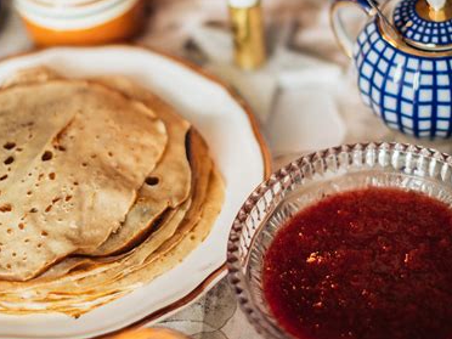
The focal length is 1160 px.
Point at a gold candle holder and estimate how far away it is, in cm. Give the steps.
Location: (248, 37)
Opposite edges: (246, 7), (250, 68)
Size in the image = √((250 − 246)² + (68 − 7)²) = 61 px
True size ≈ 4.7 cm
Distance = focal length × true size / size in the image = 1160 × 4.7 / 61 = 89.4 cm
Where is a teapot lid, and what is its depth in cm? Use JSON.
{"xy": [439, 17], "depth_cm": 76.2}
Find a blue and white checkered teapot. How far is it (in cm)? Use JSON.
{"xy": [419, 58], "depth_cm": 76.4}
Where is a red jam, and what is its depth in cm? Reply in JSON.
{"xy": [377, 273], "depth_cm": 70.3}
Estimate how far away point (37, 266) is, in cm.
72.3
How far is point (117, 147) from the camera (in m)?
0.79
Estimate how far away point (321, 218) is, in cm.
74.2
